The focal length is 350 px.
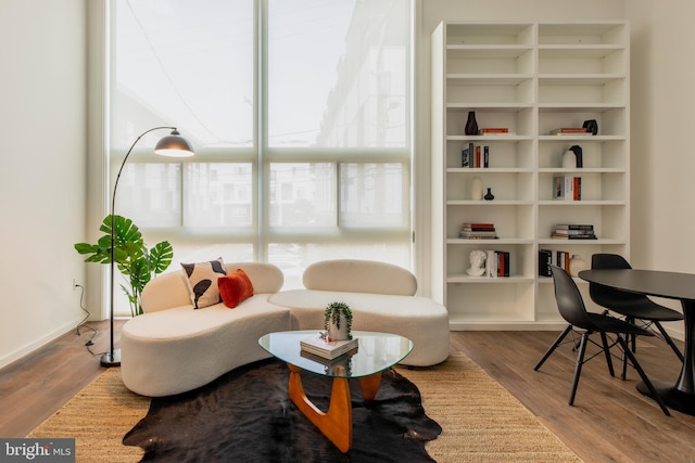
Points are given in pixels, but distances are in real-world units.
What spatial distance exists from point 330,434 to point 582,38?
4489mm

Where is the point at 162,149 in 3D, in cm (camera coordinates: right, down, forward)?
(-140, -62, 267)

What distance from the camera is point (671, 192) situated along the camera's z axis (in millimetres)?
3322

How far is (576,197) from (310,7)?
352cm

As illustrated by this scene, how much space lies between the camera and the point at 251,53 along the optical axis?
394 cm

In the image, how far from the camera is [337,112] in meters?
3.97

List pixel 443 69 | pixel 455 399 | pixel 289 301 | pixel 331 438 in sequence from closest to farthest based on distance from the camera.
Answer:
pixel 331 438
pixel 455 399
pixel 289 301
pixel 443 69

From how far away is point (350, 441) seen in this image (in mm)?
1622

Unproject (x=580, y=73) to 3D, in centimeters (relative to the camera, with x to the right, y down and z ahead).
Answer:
(247, -168, 375)

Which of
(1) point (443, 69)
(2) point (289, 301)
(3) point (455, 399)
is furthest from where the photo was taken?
(1) point (443, 69)

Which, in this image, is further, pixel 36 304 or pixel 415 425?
pixel 36 304

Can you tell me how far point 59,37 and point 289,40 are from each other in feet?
7.13

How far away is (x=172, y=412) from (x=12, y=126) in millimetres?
2586

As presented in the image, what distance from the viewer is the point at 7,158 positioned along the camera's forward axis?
8.91 feet

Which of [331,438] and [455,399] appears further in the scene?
[455,399]

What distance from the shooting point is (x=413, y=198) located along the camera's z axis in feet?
12.9

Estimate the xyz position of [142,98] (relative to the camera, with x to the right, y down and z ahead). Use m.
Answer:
(-2.26, -1.47, 3.90)

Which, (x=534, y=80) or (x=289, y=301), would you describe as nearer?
(x=289, y=301)

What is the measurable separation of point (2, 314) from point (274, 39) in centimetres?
354

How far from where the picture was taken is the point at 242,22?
393 cm

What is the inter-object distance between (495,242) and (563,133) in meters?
1.32

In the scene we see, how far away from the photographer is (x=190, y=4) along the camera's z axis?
3.91m

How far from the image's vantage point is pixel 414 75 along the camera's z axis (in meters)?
3.87
